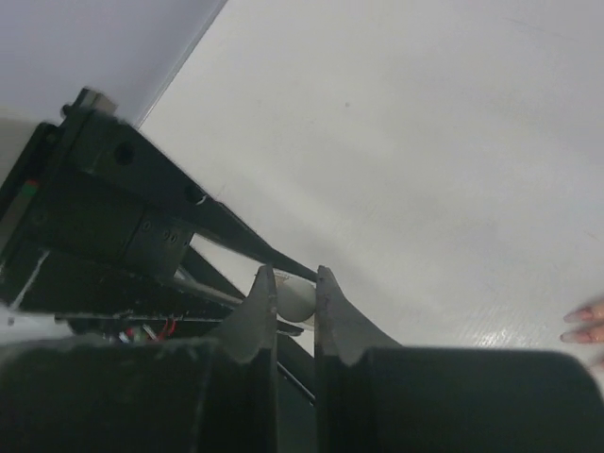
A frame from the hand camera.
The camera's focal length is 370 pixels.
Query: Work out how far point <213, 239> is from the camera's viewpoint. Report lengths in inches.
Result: 6.5 inches
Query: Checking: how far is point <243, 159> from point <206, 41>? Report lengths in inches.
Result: 9.1 inches
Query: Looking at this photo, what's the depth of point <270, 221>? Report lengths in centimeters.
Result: 46.9 centimeters
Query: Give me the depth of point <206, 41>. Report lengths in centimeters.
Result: 58.3 centimeters
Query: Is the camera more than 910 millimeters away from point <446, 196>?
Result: nope
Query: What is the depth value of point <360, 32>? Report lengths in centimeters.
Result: 48.2 centimeters
